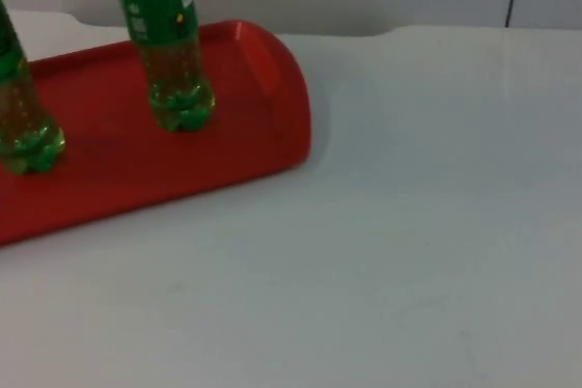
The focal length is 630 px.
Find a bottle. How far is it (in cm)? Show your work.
Location: (162, 23)
Endpoints: (143, 67), (199, 53)
Apparent span = √((199 - 143)² + (67 - 53)²) = 58 px
Actual span ≈ 5.2 cm
Distance = focal length · actual span / apparent span = 630 · 5.2 / 58 = 56.5 cm
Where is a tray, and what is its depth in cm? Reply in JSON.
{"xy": [120, 165], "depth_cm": 58.8}
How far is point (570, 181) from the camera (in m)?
0.557
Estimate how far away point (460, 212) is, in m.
0.538
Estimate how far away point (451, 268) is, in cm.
49.9
